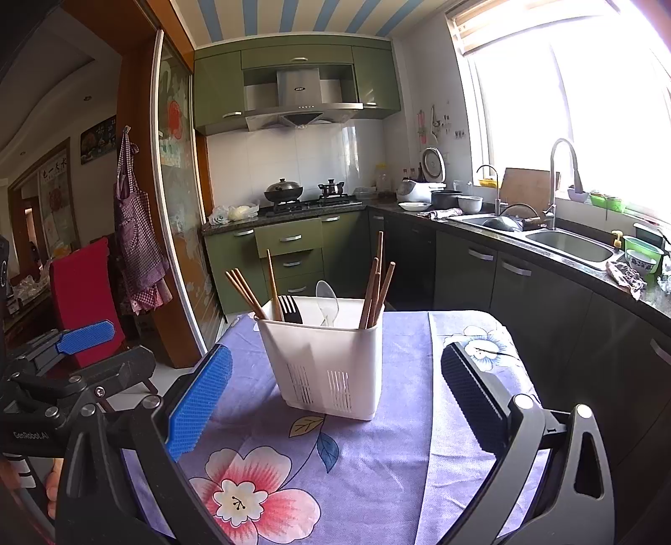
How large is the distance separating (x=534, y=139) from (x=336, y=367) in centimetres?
160.8

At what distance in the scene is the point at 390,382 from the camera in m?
0.367

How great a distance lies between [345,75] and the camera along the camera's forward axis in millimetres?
1843

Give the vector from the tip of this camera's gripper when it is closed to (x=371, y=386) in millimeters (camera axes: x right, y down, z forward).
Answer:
(43, 88, 144)

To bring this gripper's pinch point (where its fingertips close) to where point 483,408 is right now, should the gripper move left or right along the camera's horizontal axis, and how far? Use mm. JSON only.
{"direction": "right", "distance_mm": 51}

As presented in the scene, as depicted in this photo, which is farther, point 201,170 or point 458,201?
point 201,170

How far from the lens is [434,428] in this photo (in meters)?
0.271

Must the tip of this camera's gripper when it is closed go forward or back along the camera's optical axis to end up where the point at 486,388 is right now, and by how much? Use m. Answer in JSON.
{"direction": "back", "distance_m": 0.056}

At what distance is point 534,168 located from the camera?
105.5 centimetres

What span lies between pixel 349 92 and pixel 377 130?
0.533 m

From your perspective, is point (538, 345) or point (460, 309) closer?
point (538, 345)

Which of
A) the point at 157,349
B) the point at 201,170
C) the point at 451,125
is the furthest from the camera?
the point at 201,170

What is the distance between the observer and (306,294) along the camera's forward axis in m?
2.066

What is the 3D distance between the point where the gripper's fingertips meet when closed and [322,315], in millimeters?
186

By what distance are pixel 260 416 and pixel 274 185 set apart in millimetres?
1899

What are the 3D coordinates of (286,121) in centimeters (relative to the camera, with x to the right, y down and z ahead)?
(-38.8, -129.6, 185.4)

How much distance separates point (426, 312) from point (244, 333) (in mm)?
406

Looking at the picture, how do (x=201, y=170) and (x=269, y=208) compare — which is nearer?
(x=201, y=170)

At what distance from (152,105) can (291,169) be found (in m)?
1.471

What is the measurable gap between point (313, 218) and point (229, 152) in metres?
1.082

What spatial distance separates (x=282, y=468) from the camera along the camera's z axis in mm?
242

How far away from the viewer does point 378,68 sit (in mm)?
1703

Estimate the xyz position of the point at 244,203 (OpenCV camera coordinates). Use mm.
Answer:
(-808, -662, 2192)

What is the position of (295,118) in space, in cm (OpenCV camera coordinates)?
(-30.7, -130.1, 183.1)

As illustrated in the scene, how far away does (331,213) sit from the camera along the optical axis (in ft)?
6.151

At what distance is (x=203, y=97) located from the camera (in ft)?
4.860

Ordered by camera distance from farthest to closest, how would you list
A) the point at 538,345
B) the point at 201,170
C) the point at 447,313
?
1. the point at 201,170
2. the point at 538,345
3. the point at 447,313
